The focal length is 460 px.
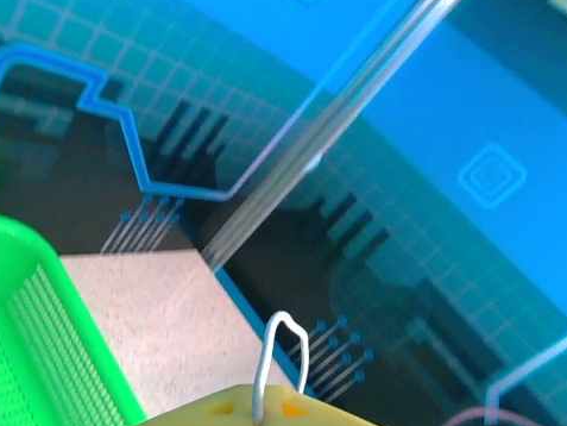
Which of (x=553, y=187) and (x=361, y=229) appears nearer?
(x=553, y=187)

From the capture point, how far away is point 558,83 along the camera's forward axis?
686mm

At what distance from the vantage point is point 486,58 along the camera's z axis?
73.3 centimetres

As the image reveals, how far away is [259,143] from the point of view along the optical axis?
0.787m

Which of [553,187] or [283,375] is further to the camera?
[283,375]

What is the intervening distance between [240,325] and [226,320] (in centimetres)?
3.2

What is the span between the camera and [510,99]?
714mm

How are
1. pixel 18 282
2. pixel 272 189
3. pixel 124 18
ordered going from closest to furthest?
pixel 124 18, pixel 18 282, pixel 272 189

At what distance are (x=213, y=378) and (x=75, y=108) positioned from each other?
43.1 centimetres

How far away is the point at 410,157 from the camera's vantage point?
0.786 metres

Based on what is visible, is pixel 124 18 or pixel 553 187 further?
pixel 553 187

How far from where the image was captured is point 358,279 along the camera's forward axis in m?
0.823

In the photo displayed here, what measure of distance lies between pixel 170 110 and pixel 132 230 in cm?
23.6

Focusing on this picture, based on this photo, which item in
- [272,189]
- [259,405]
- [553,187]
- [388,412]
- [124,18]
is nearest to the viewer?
[259,405]

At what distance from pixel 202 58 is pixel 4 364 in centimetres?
41.9

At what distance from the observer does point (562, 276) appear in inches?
26.52

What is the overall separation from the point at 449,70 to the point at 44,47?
592 millimetres

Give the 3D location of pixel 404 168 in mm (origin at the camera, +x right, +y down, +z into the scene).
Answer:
(201, -73, 790)

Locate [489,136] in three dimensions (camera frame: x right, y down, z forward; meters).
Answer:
(0.310, -0.115, 0.727)

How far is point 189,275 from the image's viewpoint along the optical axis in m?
0.851

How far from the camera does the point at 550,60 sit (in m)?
0.691

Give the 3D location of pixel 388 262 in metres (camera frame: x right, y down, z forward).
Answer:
(0.177, 0.085, 0.798)
